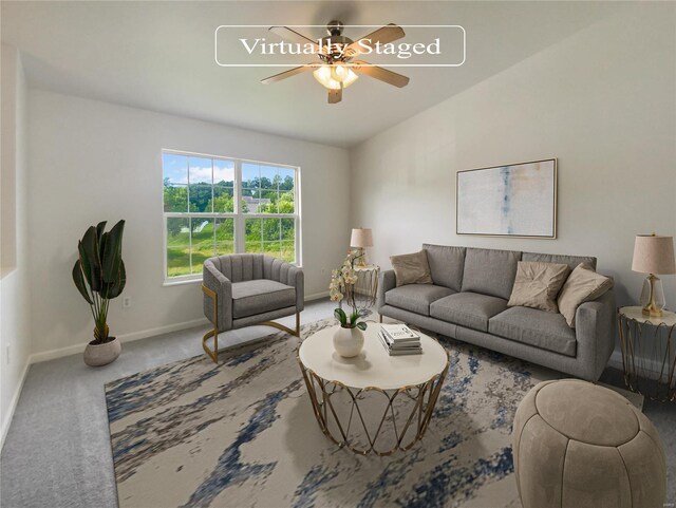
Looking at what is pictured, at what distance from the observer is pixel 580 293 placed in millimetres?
2408

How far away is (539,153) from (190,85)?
3598 mm

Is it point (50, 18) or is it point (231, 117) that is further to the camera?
point (231, 117)

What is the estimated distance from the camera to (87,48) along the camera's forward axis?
238 centimetres

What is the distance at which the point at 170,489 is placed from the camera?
1.50m

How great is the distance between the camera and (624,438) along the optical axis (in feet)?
3.67

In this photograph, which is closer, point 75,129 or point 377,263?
point 75,129

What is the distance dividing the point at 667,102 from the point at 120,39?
14.2ft

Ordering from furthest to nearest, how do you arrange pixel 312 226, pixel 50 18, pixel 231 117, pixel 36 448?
pixel 312 226 → pixel 231 117 → pixel 50 18 → pixel 36 448

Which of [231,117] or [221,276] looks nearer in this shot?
[221,276]

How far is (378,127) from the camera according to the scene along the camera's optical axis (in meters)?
4.62

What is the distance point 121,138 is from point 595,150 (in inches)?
184

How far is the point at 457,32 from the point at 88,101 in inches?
139

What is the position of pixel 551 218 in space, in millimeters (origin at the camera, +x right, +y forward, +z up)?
(2196, 3166, 369)

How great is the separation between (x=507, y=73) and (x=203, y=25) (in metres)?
3.08

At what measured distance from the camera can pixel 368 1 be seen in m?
2.23

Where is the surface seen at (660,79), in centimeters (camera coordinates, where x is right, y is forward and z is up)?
(263, 251, 142)

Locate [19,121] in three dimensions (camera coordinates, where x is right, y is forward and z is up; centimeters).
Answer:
(-253, 245, 105)

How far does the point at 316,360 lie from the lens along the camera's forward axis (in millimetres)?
1848

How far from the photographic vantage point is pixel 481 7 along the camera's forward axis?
2.42 metres

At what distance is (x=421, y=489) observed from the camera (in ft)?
4.88

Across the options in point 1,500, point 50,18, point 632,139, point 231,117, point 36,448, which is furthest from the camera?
point 231,117

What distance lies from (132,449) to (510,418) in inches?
90.7
